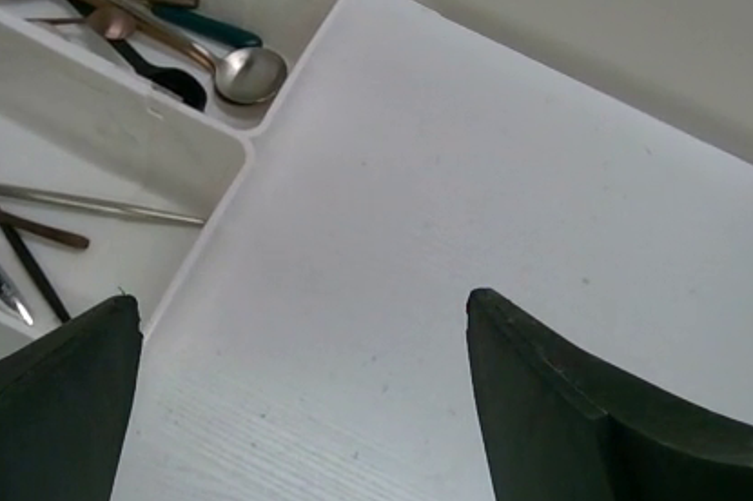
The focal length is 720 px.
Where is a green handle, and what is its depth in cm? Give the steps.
Pixel: (193, 20)
Edges: (154, 6), (261, 46)
Span in the image = √((261 - 154)² + (46 - 6)²) = 114 px
Real span ≈ 8.2 cm
Depth = focal length · real span / span in the image = 720 · 8.2 / 114 = 51.8 cm
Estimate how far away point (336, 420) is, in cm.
42.2
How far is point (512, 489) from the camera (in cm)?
11.4
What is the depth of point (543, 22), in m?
0.559
